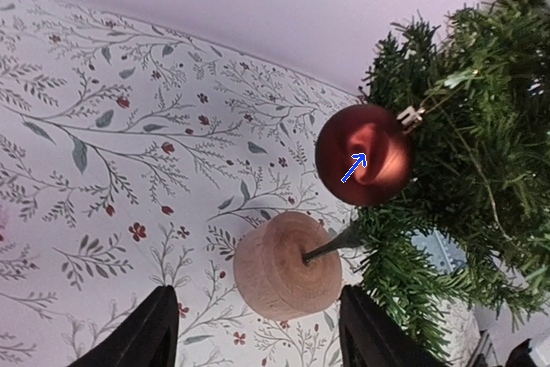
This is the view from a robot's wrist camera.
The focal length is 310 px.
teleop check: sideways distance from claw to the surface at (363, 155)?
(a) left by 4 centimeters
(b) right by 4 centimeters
b
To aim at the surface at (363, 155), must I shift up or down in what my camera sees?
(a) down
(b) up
b
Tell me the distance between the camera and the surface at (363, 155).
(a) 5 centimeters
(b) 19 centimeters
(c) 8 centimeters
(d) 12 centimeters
d
